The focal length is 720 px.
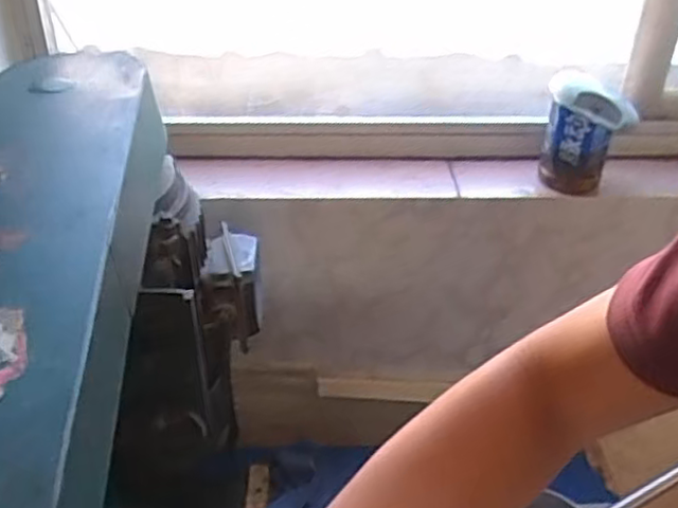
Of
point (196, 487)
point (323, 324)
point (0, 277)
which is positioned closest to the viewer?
point (0, 277)

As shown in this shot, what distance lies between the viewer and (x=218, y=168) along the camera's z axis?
1024mm

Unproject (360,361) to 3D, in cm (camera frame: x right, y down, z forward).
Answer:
(3.3, 16.6, 111.4)

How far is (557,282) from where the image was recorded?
3.390ft

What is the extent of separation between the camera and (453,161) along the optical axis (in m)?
1.03

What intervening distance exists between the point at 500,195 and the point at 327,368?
14.72 inches

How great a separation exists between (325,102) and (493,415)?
69.3cm

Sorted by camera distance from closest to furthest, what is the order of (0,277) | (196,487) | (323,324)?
(0,277) < (196,487) < (323,324)

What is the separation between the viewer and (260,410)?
115.3 cm

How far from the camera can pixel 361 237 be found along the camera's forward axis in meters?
0.99

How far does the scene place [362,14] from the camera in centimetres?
102.4

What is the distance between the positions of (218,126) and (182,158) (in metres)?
0.07

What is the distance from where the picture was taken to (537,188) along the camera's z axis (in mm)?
1016

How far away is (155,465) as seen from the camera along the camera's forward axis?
938 mm

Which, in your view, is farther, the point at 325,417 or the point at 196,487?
the point at 325,417

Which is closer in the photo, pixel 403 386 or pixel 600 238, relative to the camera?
pixel 600 238

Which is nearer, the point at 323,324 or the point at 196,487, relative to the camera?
the point at 196,487

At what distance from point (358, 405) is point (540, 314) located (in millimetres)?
335

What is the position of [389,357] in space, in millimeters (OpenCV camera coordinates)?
(78, 159, 1114)

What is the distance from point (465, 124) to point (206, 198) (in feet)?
1.26

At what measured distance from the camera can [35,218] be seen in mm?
529

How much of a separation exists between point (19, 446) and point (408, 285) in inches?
28.51

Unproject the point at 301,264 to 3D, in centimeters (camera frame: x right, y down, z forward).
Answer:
(-5.3, 1.4, 101.0)
